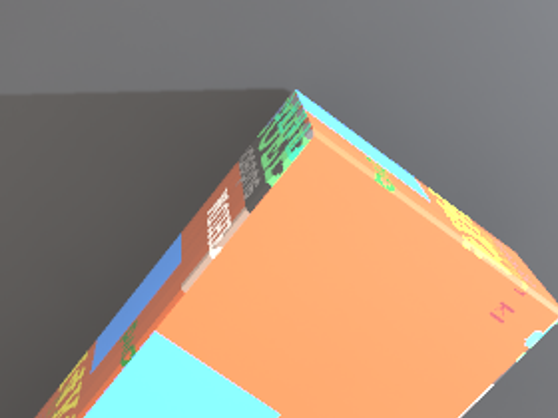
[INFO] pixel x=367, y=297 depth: 6.2 inches
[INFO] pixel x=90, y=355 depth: 7.2 inches
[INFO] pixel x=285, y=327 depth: 6.2 inches
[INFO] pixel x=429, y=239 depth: 6.1 inches
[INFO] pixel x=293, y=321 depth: 6.2 inches
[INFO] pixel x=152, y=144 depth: 6.9 inches
